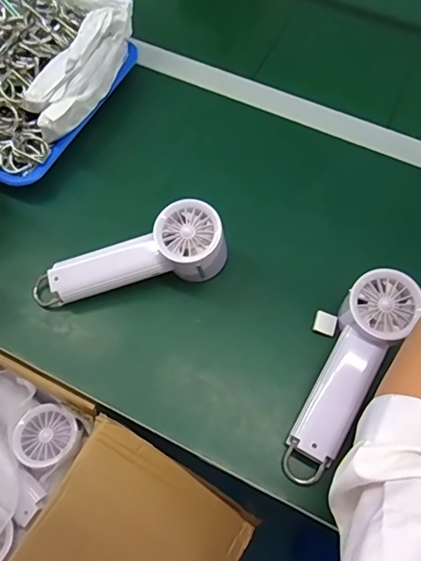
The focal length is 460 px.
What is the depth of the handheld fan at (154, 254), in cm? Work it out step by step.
Endpoints: (33, 287), (227, 251)
Real span ~ 19.1 cm
Apparent span = sqrt((227 - 33)**2 + (287 - 251)**2) = 197 px
Depth = focal length * real span / apparent span = 460 * 19.1 / 197 = 44.6 cm
